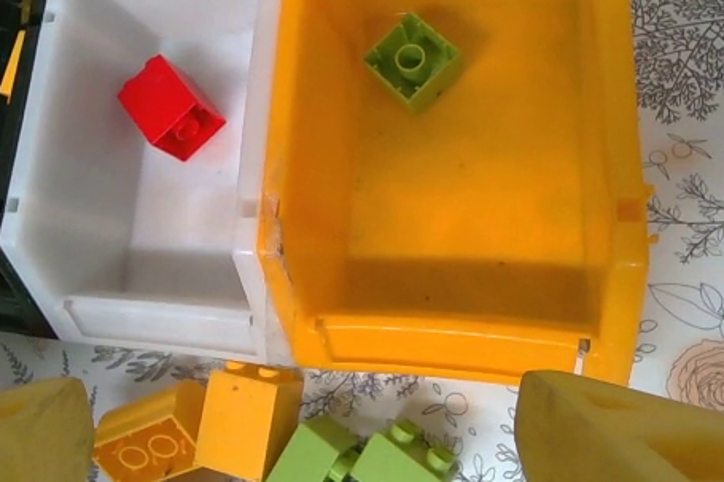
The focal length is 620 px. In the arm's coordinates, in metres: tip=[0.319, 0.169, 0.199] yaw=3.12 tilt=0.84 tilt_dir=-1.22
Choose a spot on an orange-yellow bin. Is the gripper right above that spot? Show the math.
Orange-yellow bin: pixel (451, 342)
Where the gripper would land: (456, 384)
Offset right in the image ≈ 0.002 m
Offset up in the image ≈ 0.014 m
Image right, in the arm's axes = (cos(yaw), sin(yaw)) = (cos(3.12), sin(3.12)) = (-1.000, 0.022)
Image up, in the arm's axes = (-sin(yaw), cos(yaw)) = (-0.022, -1.000)
Move = offset right × image right + offset up × image up = 0.002 × (-1.000, 0.022) + 0.014 × (-0.022, -1.000) = (-0.002, -0.014) m
Goal = tip + move = (0.319, 0.169) + (-0.002, -0.014) = (0.317, 0.155) m
Length of the move = √((-0.002)² + (-0.014)²) = 0.014 m
Lined up (within 0.02 m)? 0.014 < 0.02, so yes
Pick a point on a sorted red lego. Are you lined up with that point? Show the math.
Sorted red lego: pixel (171, 107)
Where the gripper would land: (456, 384)
Offset right in the image ≈ -0.122 m
Offset up in the image ≈ 0.129 m
Image right, in the arm's axes = (cos(yaw), sin(yaw)) = (cos(3.12), sin(3.12)) = (-1.000, 0.022)
Image up, in the arm's axes = (-sin(yaw), cos(yaw)) = (-0.022, -1.000)
Move = offset right × image right + offset up × image up = -0.122 × (-1.000, 0.022) + 0.129 × (-0.022, -1.000) = (0.119, -0.132) m
Goal = tip + move = (0.319, 0.169) + (0.119, -0.132) = (0.438, 0.037) m
Length of the move = √(0.119² + (-0.132)²) = 0.178 m
Lined up (within 0.02 m)? 0.178 ≥ 0.02, so no
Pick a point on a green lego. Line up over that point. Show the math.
Green lego: pixel (411, 59)
Where the gripper would land: (456, 384)
Offset right in the image ≈ -0.008 m
Offset up in the image ≈ 0.140 m
Image right, in the arm's axes = (cos(yaw), sin(yaw)) = (cos(3.12), sin(3.12)) = (-1.000, 0.022)
Image up, in the arm's axes = (-sin(yaw), cos(yaw)) = (-0.022, -1.000)
Move = offset right × image right + offset up × image up = -0.008 × (-1.000, 0.022) + 0.140 × (-0.022, -1.000) = (0.005, -0.140) m
Goal = tip + move = (0.319, 0.169) + (0.005, -0.140) = (0.324, 0.029) m
Length of the move = √(0.005² + (-0.140)²) = 0.140 m
Lined up to begin with (within 0.02 m)? 0.140 ≥ 0.02, so no
